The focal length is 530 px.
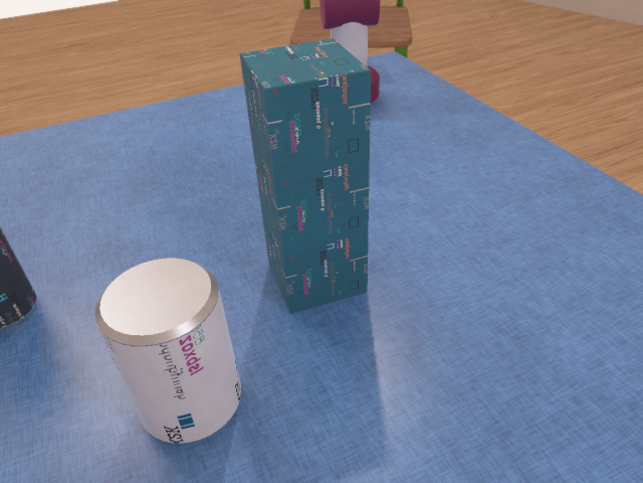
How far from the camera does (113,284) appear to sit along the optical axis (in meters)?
0.331

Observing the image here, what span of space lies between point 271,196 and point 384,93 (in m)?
0.464

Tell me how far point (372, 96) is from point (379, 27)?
1.345 m

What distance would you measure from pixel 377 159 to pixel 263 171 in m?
0.274

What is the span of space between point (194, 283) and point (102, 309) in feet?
0.179

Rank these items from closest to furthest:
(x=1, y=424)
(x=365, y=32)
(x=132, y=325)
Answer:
(x=132, y=325) → (x=1, y=424) → (x=365, y=32)

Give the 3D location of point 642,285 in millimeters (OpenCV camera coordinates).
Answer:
(280, 38, 464)

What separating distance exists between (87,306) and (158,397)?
0.606 feet

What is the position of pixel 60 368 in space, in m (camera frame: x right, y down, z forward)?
(-0.206, 0.100, 0.420)

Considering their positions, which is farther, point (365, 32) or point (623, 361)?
point (365, 32)

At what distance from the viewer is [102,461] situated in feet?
1.173

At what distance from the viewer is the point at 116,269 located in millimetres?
510

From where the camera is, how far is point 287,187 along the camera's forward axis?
1.235 ft

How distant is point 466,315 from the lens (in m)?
0.445

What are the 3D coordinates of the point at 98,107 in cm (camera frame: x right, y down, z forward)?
(-110.2, -66.4, 263.1)

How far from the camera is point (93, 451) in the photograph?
1.193ft

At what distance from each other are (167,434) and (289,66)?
0.258 meters

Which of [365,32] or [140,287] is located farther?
[365,32]

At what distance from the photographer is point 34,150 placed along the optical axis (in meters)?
0.705

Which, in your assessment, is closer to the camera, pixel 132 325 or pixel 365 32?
pixel 132 325

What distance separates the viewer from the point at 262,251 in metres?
0.522

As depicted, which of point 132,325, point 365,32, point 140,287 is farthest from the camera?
point 365,32

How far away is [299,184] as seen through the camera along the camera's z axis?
1.241 feet
